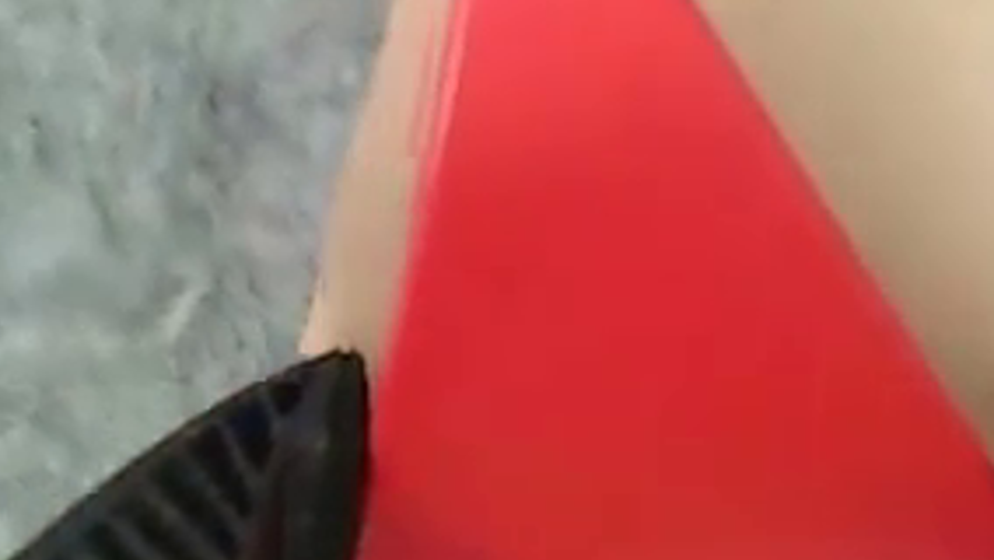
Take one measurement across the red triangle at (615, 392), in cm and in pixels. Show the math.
Real span ≈ 4.3 cm
Opposite edges: (387, 351), (993, 462)
Apparent span = √((993 − 387)² + (462 − 351)²) = 616 px
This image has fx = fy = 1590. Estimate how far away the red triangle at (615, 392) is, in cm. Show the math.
Distance from the camera = focal length × real span ÷ apparent span = 1590 × 4.3 ÷ 616 = 11.1 cm
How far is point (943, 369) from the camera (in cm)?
12.4
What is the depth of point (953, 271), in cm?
12.3
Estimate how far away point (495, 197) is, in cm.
10.9
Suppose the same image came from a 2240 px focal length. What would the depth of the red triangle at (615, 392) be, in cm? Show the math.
Distance from the camera = focal length × real span ÷ apparent span = 2240 × 4.3 ÷ 616 = 15.6 cm
